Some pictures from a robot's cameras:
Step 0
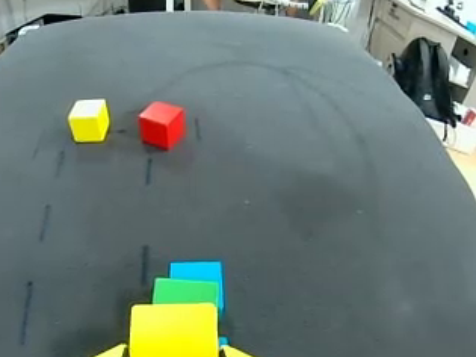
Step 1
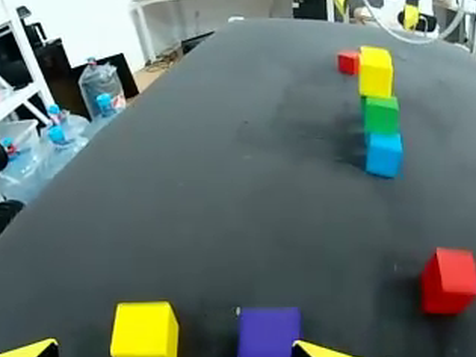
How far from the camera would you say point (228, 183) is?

28.0cm

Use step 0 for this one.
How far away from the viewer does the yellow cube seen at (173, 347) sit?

9.3cm

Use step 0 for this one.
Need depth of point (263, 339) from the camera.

18.3cm

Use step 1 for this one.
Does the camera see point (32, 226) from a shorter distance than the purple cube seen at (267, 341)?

no

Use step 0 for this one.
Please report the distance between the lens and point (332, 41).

55.8cm

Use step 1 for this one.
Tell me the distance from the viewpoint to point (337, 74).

47.0cm

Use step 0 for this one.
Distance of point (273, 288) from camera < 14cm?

no

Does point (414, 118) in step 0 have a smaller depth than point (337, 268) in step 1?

no

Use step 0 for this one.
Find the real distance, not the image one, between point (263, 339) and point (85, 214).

16.3cm

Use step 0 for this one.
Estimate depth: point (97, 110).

27.1cm

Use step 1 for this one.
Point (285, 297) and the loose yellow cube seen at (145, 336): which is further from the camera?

point (285, 297)

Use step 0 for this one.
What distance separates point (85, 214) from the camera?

22.8cm

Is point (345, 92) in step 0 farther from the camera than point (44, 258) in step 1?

yes

